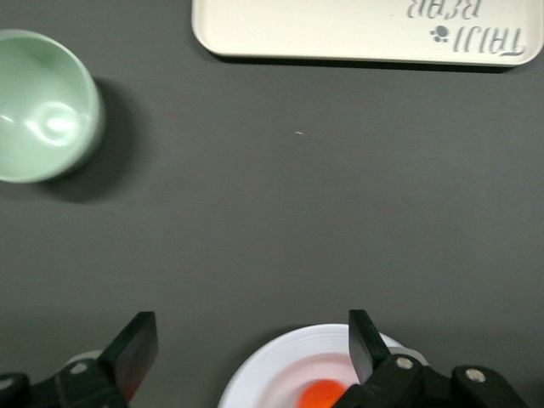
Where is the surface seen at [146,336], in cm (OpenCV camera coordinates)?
(-5.4, 5.5, 13.9)

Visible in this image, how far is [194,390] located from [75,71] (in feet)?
1.120

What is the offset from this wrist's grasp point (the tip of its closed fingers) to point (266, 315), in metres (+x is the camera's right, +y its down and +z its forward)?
(0.002, 0.052, 0.183)

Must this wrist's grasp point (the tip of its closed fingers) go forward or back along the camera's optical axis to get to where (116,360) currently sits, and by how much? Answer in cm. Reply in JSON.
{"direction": "back", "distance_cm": 5.0}

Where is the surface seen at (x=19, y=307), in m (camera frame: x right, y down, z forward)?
(-0.264, 0.103, 0.338)

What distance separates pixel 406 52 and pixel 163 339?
404 millimetres

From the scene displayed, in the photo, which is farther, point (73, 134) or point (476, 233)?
point (476, 233)

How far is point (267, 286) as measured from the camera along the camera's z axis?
1.142 ft

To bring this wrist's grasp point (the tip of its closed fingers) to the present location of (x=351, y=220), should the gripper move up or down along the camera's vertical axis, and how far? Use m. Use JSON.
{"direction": "up", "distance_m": 0.048}

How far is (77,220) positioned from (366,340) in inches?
12.97

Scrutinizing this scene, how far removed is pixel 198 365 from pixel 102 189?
0.210 m

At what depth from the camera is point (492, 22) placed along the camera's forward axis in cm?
36.2

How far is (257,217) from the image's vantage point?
351 millimetres

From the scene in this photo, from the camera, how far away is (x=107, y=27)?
13.92 inches

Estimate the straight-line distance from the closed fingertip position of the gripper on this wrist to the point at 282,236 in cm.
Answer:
19.0

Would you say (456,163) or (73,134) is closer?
(73,134)

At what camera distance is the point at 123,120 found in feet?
1.141

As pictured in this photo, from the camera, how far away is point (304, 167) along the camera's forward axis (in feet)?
1.166

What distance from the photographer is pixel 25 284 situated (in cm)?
33.9

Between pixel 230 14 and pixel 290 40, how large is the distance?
2.76 inches

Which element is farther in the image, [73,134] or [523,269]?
[523,269]

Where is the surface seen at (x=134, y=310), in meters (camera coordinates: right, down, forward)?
(-0.146, 0.108, 0.342)

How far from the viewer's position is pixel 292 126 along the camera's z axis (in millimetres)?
357

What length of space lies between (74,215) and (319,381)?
1.006 ft

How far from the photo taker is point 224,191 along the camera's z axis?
351 mm
